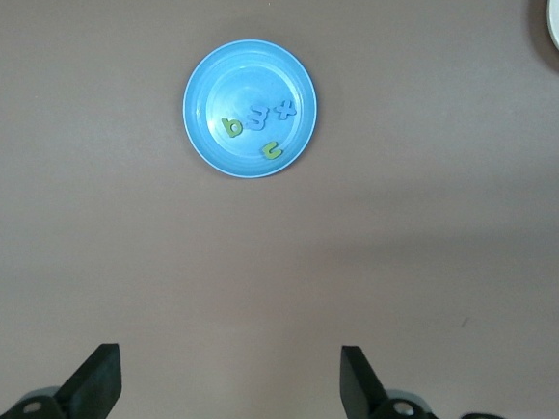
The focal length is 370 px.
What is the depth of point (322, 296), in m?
0.63
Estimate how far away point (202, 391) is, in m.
0.67
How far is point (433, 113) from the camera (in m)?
0.57
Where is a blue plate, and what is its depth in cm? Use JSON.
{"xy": [249, 108], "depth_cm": 57.4}
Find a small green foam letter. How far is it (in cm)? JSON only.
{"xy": [232, 125], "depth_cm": 57.8}
